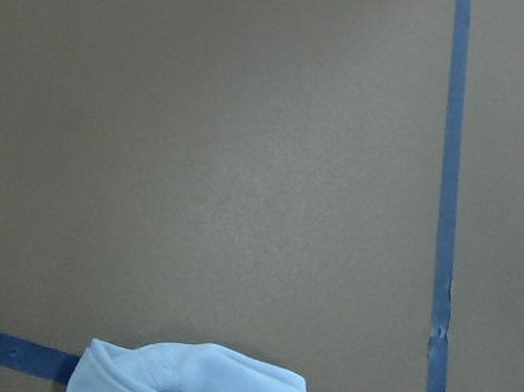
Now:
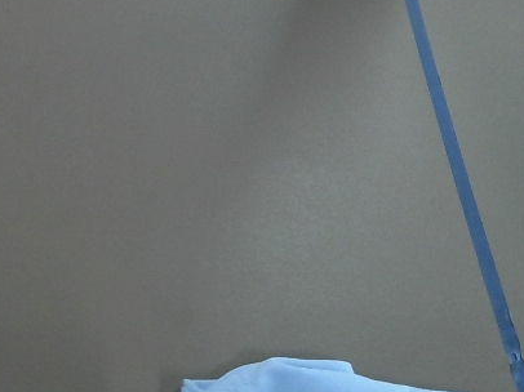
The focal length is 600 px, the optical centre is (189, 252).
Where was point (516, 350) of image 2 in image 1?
[444, 325]
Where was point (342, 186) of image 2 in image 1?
[318, 72]
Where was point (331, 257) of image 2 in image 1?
[274, 136]
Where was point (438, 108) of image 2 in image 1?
[455, 47]
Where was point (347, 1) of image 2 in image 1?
out of view
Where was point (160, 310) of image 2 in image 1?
[42, 98]
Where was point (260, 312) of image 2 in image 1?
[164, 155]
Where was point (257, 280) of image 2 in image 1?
[176, 120]
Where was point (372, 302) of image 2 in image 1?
[301, 203]
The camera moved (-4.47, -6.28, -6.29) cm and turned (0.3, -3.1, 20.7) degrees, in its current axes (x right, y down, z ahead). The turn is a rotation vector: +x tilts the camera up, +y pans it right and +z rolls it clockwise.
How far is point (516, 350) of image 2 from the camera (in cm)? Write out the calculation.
In image 1: (444, 325)
Lens distortion: small
Corrected for the turn = (444, 325) rotated by (-0.3, 3.1, -20.7) degrees = (493, 227)
Shift in y = 227 - 350 = -123 px
Pixels from centre = 227 - 252 = -25 px
Depth = (focal length * move down - pixels from centre * move ahead) / shift = (600 * (-6.28) - (-25) * (-6.29)) / (-123) = (-3768 - 157.25) / (-123) = -3925.25 / (-123) = 31.9 cm
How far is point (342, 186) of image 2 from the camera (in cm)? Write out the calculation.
In image 1: (318, 72)
Lens distortion: small
Corrected for the turn = (318, 72) rotated by (-0.3, 3.1, -20.7) degrees = (279, 34)
Shift in y = 34 - 186 = -152 px
Pixels from centre = 34 - 252 = -218 px
Depth = (focal length * move down - pixels from centre * move ahead) / shift = (600 * (-6.28) - (-218) * (-6.29)) / (-152) = (-3768 - 1371.22) / (-152) = -5139.22 / (-152) = 33.8 cm
